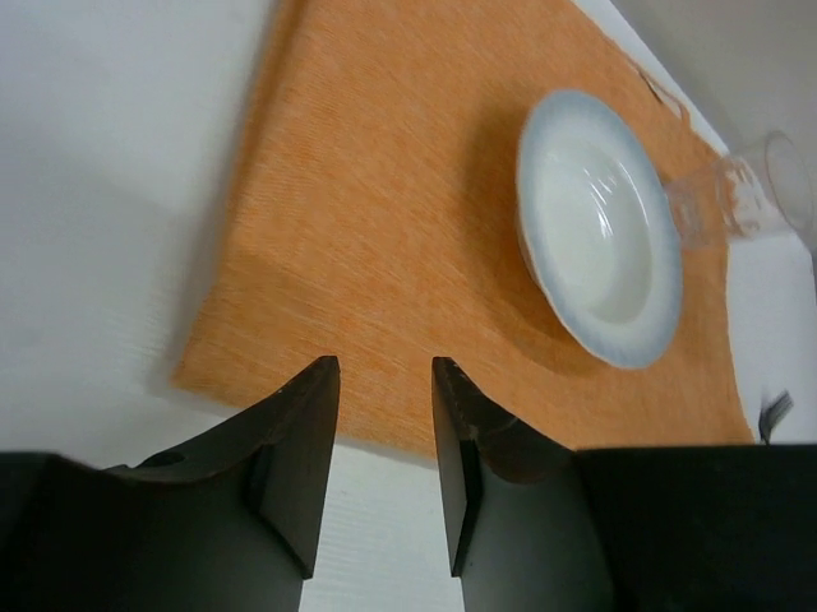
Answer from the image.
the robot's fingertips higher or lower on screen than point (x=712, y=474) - higher
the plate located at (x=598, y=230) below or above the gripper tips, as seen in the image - above
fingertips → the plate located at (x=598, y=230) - 0.26m
